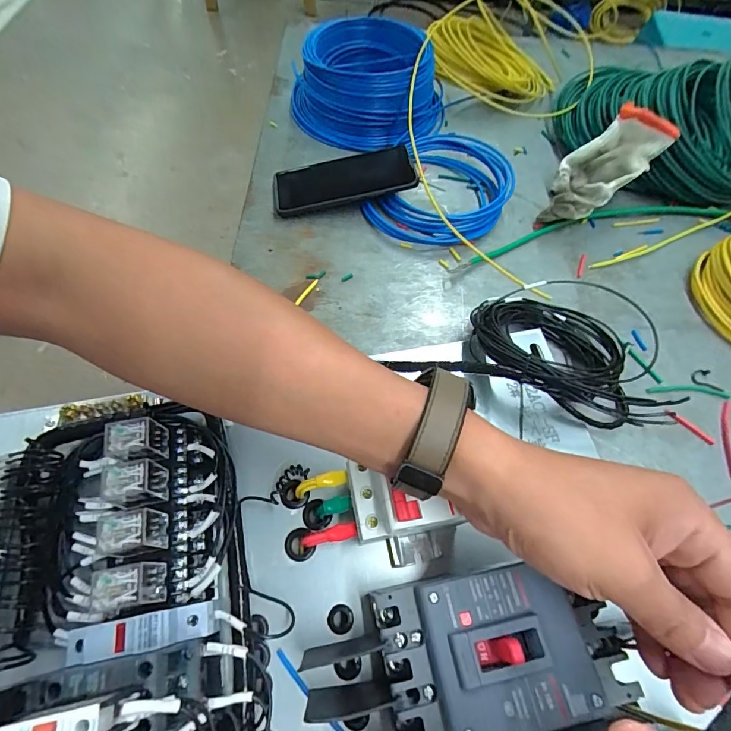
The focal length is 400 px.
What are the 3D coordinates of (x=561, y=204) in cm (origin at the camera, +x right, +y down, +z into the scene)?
(22.2, -18.3, 46.6)

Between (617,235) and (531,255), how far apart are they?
0.120m

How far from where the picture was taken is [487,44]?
2.306 ft

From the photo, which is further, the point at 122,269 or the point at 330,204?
the point at 330,204

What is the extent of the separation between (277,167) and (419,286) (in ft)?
0.771

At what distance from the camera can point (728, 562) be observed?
185 mm

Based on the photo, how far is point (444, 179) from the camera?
1.728 feet

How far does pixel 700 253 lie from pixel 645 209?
86 millimetres

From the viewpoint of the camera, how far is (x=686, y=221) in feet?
1.688

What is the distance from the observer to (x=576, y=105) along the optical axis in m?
0.567

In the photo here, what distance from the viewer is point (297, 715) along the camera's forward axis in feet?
0.822

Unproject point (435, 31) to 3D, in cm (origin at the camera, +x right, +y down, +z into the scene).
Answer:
(10.1, -48.6, 59.2)

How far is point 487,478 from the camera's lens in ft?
0.649

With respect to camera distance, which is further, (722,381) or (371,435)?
(722,381)

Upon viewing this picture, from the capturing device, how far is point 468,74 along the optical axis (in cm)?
60.9

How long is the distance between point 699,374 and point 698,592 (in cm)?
27.8

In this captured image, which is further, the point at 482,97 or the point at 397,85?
the point at 482,97

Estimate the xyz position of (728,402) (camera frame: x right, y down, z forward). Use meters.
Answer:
(0.339, 0.035, 0.390)

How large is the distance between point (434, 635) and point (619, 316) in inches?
14.44

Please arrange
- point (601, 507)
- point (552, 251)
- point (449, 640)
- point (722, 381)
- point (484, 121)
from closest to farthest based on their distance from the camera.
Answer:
point (601, 507) → point (449, 640) → point (722, 381) → point (552, 251) → point (484, 121)

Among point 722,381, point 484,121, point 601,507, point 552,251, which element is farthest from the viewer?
point 484,121

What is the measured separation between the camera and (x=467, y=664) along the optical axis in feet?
0.686

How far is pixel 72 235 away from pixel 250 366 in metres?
0.110
